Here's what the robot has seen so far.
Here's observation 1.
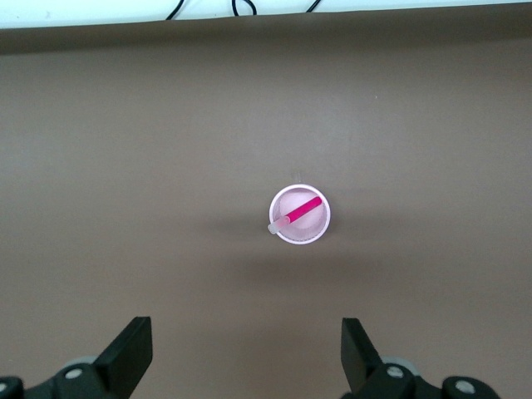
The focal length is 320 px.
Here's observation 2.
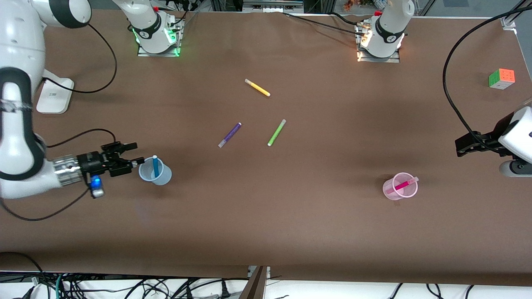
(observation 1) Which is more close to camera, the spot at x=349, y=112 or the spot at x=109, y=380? the spot at x=109, y=380
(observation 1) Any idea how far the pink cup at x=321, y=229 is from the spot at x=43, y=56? 24 in
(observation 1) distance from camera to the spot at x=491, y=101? 20 in
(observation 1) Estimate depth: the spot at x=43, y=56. 24 in
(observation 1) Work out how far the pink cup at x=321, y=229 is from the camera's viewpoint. 19 in
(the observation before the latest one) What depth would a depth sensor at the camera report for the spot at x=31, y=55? 24 in
